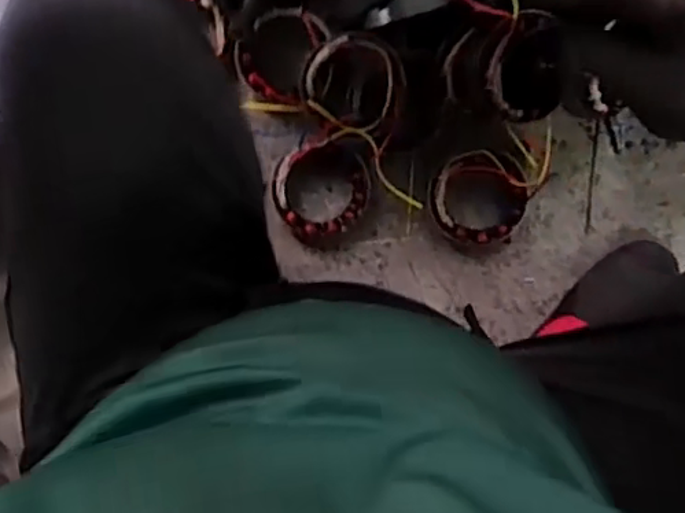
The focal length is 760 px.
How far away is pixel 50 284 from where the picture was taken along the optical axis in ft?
1.667

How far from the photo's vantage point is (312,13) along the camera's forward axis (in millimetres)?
892

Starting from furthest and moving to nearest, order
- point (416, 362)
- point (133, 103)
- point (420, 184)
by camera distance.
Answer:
point (420, 184), point (133, 103), point (416, 362)

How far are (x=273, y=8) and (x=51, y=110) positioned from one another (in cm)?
45.5

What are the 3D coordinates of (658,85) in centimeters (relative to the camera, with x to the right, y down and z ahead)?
(15.1, -8.2, 36.8)

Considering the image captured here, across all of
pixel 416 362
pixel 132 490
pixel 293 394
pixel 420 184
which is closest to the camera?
pixel 132 490

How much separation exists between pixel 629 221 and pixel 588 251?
0.200 ft

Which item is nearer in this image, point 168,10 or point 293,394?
point 293,394

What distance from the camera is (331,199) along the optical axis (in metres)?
0.946

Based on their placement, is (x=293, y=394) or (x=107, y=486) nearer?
(x=107, y=486)

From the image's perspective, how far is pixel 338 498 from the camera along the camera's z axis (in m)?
0.336

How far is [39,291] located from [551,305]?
2.068ft

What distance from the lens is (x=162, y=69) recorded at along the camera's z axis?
0.481 m

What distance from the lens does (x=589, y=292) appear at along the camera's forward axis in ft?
2.871

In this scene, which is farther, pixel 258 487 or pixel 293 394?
pixel 293 394

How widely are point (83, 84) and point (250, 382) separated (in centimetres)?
22.5

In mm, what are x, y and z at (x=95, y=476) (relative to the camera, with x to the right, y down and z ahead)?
(-99, 88, 304)

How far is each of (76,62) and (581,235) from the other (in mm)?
663

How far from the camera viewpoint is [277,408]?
1.222ft

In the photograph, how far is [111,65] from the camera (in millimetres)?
474

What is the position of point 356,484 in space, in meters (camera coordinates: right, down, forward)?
(0.006, 0.103, 0.345)

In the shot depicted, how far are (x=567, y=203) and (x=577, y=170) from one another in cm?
4.2

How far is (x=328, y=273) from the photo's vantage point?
94.2cm
